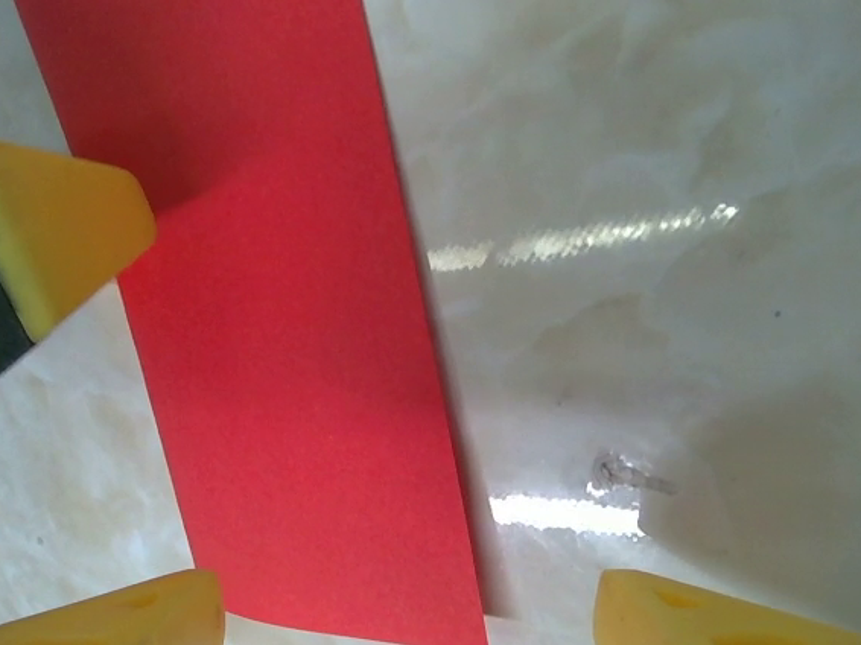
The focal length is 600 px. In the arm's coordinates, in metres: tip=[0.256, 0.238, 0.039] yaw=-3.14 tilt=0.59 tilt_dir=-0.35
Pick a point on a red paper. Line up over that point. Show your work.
Red paper: pixel (276, 297)
Where the gripper would land: (493, 514)
Gap right in the image ≈ -0.053 m
Gap up in the image ≈ 0.039 m
Image right, in the arm's axes = (cos(yaw), sin(yaw)) = (cos(-3.14), sin(-3.14)) = (-1.000, -0.002)
Image up, in the arm's axes = (-sin(yaw), cos(yaw)) = (0.002, -1.000)
Move = gap right × image right + gap up × image up = -0.053 × (-1.000, -0.002) + 0.039 × (0.002, -1.000) = (0.053, -0.039) m
New position = tip + move = (0.256, 0.238) + (0.053, -0.039) = (0.309, 0.199) m
Distance to move = √(0.053² + (-0.039)²) = 0.066 m
Lined up to begin with (within 0.02 m)? 0.066 ≥ 0.02, so no
